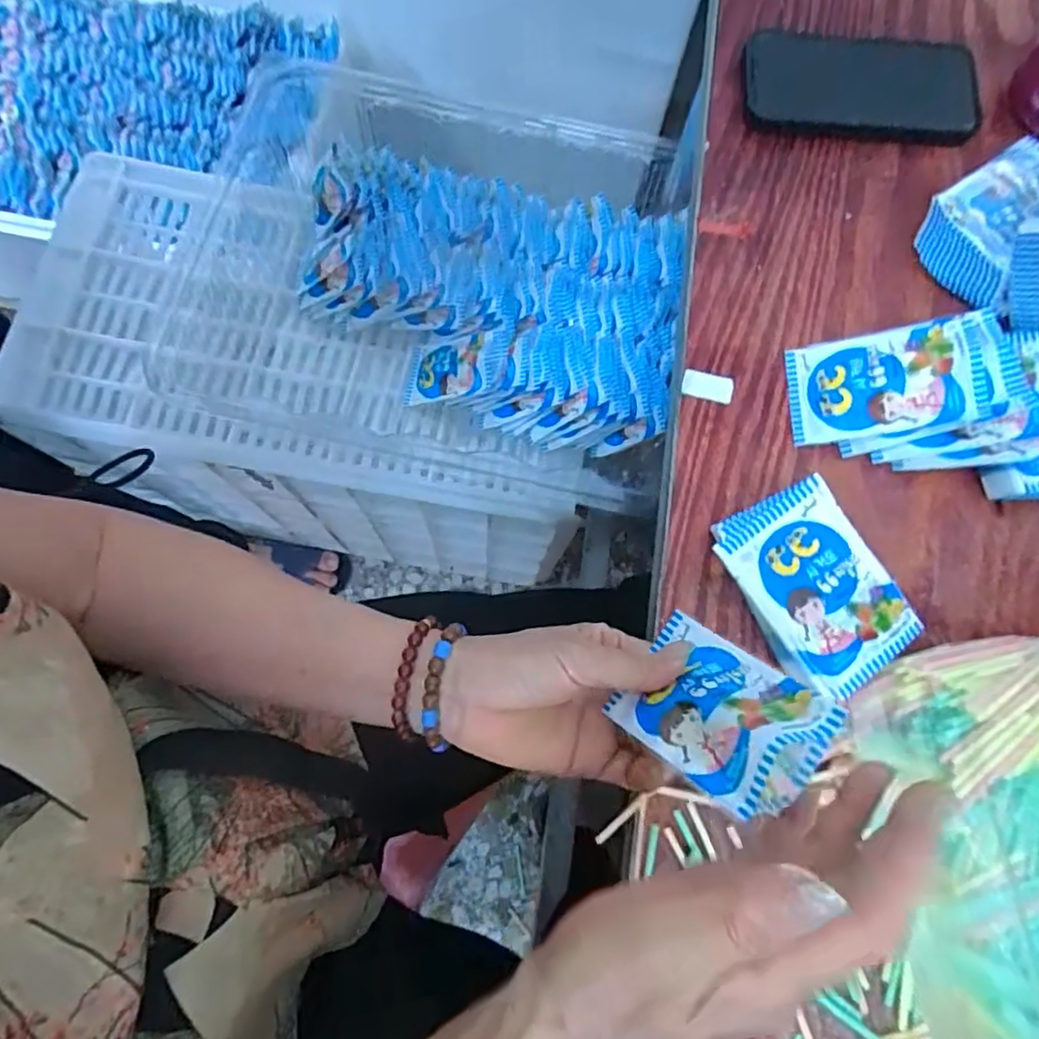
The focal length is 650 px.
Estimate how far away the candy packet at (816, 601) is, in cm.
36.4
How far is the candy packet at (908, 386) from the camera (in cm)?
39.7
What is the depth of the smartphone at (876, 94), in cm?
46.3
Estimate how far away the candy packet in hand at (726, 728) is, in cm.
28.9
